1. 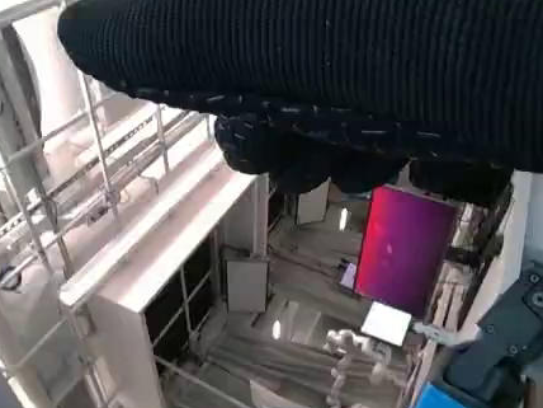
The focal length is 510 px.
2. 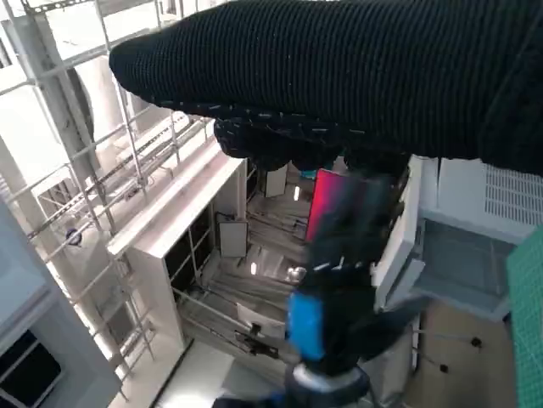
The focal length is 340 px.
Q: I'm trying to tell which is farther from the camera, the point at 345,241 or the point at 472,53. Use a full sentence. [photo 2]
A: Of the point at 345,241 and the point at 472,53, the one with the larger depth is the point at 345,241.
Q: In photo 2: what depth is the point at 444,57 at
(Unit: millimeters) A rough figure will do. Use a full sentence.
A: The point at 444,57 lies at roughly 73 millimetres from the camera.
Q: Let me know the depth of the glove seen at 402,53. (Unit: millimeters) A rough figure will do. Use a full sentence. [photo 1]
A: Relative to the camera, the glove seen at 402,53 sits at a depth of 71 millimetres.
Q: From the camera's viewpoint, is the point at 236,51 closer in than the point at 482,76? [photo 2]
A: Nope
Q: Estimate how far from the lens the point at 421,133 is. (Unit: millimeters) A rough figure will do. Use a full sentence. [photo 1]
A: Seen from the camera, the point at 421,133 lies at a depth of 75 millimetres.
